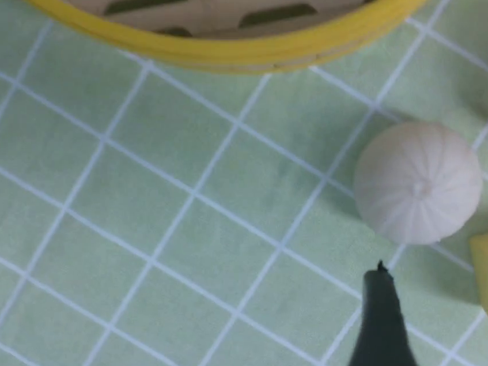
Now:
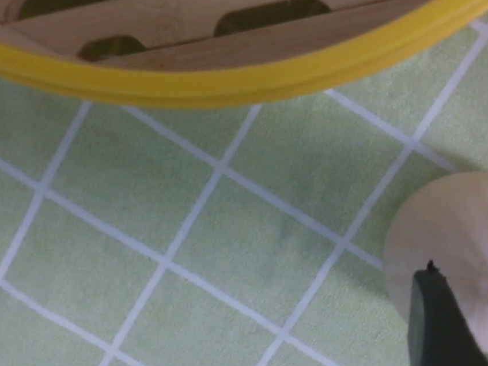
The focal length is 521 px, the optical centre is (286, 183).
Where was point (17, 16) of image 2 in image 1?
[104, 13]
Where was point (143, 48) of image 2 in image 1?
[190, 35]
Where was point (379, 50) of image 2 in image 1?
[348, 27]
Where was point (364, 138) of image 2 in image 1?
[341, 102]
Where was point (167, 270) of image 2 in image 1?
[195, 199]
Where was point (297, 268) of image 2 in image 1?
[291, 198]
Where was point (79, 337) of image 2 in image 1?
[127, 252]
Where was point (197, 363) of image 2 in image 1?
[216, 271]
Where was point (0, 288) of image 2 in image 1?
[66, 214]
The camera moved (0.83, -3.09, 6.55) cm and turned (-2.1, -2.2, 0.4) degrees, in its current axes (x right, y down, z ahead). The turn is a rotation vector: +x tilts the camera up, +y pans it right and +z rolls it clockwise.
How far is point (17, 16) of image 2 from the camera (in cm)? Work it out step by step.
Match in image 1: (104, 13)
Lens distortion: small
With the camera's turn undone = (104, 13) rotated by (2.1, 2.2, -0.4) degrees = (123, -5)
Shift in x = 123 - 17 = 106 px
Pixels from centre = 123 - 286 = -163 px
Depth = (focal length · move right - pixels from centre · move ahead) / shift = (521 · 0.83 - (-163) · 6.55) / 106 = (432.43 - (-1067.65)) / 106 = 1500.08 / 106 = 14.2 cm
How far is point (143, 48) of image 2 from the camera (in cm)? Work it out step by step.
Match in image 1: (190, 35)
Lens distortion: small
With the camera's turn undone = (190, 35) rotated by (2.1, 2.2, -0.4) degrees = (209, 16)
Shift in x = 209 - 143 = 66 px
Pixels from centre = 209 - 286 = -77 px
Depth = (focal length · move right - pixels from centre · move ahead) / shift = (521 · 0.83 - (-77) · 6.55) / 66 = (432.43 - (-504.35)) / 66 = 936.78 / 66 = 14.2 cm
